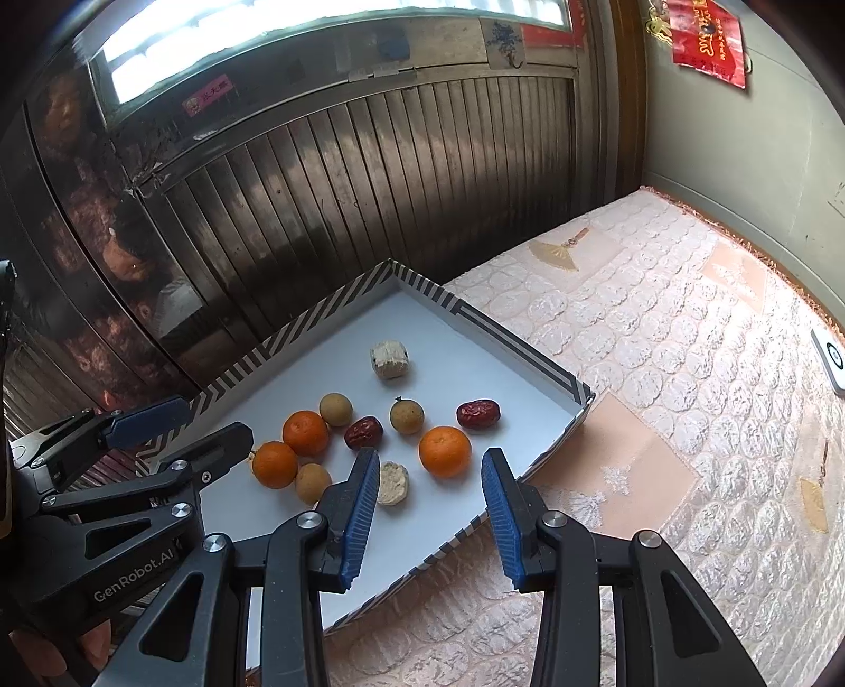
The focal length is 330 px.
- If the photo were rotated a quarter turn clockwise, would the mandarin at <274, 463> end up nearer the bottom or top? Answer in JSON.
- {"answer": "top"}
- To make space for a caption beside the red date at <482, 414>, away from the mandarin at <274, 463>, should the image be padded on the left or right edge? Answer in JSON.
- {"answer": "right"}
